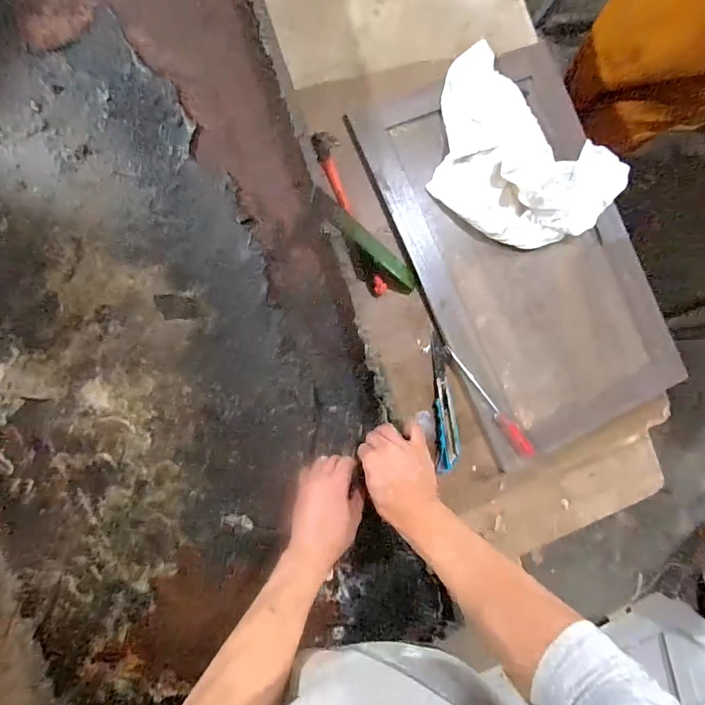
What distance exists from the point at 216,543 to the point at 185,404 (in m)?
0.210

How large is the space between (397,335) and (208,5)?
542mm

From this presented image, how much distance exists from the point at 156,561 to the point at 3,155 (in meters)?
0.620

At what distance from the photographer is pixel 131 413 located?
597mm

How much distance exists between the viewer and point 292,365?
61.3 centimetres

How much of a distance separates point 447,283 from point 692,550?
1524 mm

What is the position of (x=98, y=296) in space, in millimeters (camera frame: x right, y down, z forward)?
(-369, -82, 590)

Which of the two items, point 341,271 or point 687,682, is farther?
point 687,682

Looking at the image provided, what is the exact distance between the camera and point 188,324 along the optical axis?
1.964 ft

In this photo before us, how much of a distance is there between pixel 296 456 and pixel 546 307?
0.490 meters

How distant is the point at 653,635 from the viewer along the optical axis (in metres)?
1.213

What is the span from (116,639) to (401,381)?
0.563m

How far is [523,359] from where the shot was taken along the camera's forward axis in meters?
0.695

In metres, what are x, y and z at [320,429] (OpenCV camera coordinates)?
(-0.047, 0.114, 0.603)

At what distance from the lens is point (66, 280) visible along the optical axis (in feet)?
1.928

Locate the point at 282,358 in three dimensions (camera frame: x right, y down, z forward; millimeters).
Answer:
(-106, 9, 613)

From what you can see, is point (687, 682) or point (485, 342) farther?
point (687, 682)

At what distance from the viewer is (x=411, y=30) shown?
2.233 ft

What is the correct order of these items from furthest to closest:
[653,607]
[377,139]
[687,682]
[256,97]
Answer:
[653,607] > [687,682] > [377,139] > [256,97]

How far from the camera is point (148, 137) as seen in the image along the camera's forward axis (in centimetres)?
58.9

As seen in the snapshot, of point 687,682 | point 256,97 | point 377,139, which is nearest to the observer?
point 256,97

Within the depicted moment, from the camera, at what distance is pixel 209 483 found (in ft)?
1.980
